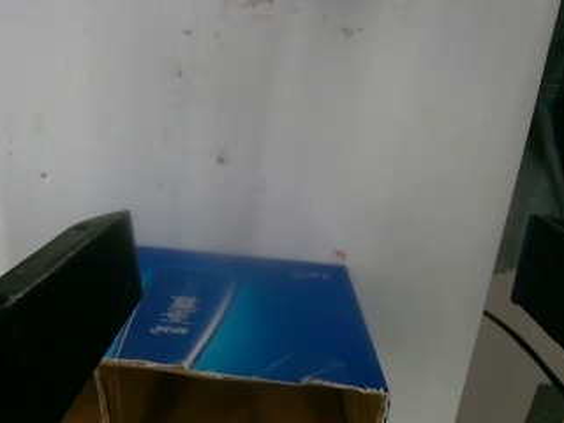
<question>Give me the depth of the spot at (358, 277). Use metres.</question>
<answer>0.353</answer>
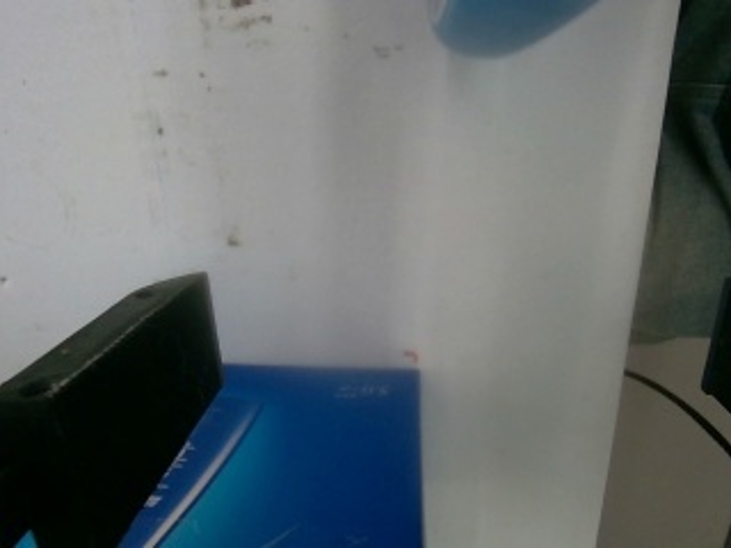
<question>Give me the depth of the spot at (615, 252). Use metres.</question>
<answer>0.295</answer>
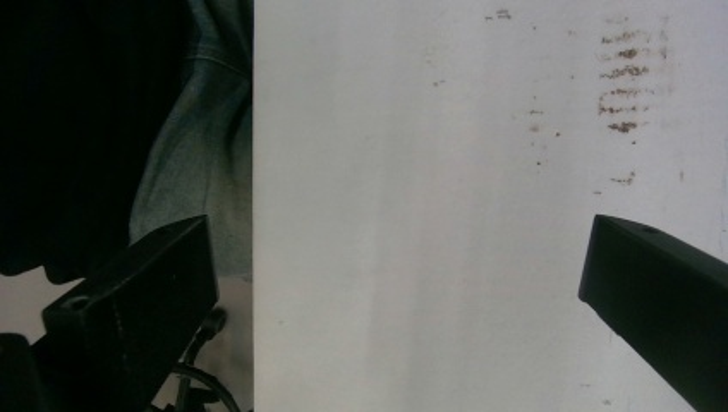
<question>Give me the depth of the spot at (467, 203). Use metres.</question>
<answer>0.240</answer>
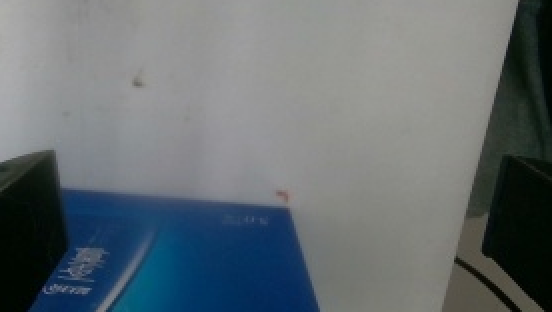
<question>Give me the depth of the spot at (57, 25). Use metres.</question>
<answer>0.279</answer>
